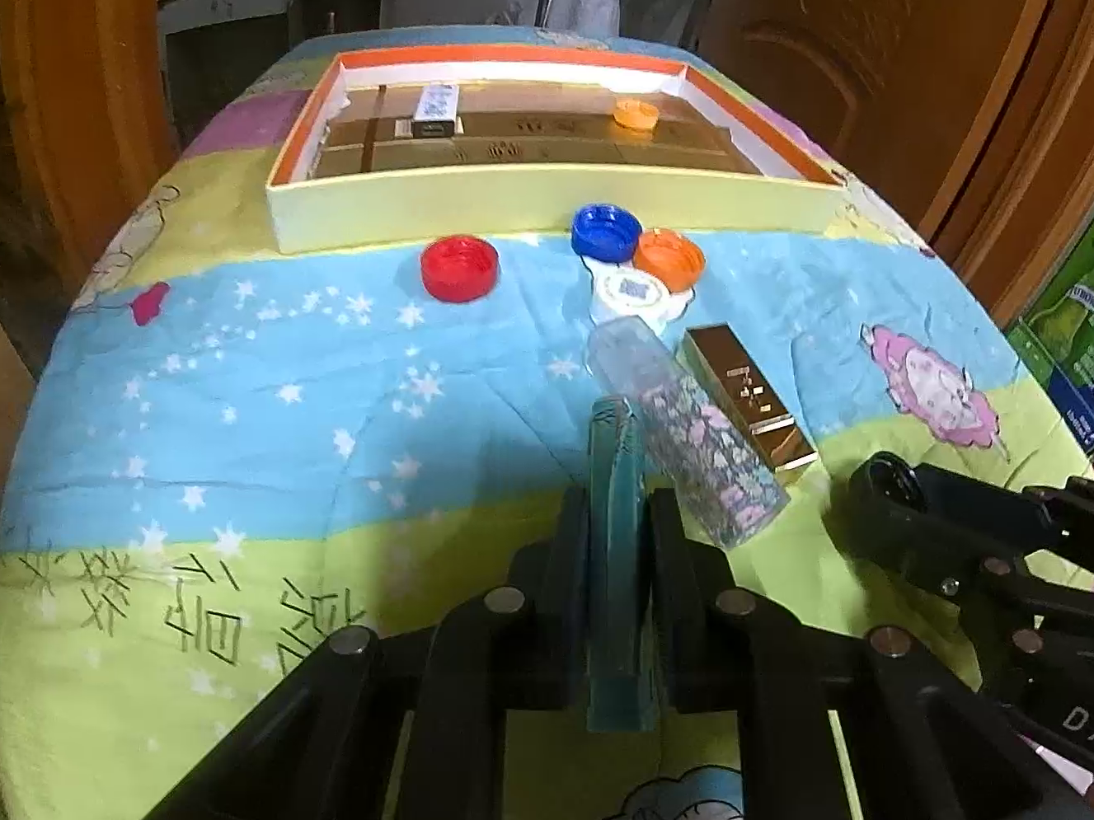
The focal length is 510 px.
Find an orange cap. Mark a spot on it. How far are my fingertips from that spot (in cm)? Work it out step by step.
Where the fingertips would meet: pixel (621, 502), depth ≈ 13.1 cm
Orange cap: pixel (667, 255), depth ≈ 21.1 cm
Ahead = object depth - fingertip depth = 21.1 - 13.1 = 8.0 cm
Right of the fingertips ≈ 1.9 cm
Down from the fingertips ≈ -8.4 cm
Distance = √(ahead² + right² + down²) = √(8.0² + 1.9² + (-8.4)²) = 11.8 cm
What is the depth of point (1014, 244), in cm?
48.5
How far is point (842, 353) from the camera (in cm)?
20.9
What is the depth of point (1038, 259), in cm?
46.6
